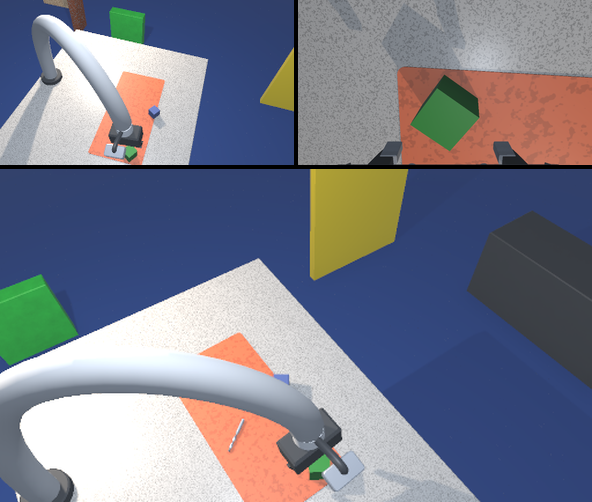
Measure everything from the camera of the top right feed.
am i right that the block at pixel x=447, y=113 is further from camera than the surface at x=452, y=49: Nope.
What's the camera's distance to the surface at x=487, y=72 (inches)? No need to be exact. 7
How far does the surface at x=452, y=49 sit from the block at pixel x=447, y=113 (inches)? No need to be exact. 2
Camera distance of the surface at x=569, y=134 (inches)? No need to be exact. 7
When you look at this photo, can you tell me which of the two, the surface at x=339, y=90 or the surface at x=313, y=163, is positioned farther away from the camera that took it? surface at x=313, y=163
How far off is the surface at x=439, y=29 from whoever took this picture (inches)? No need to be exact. 7
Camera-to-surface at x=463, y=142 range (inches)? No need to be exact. 8
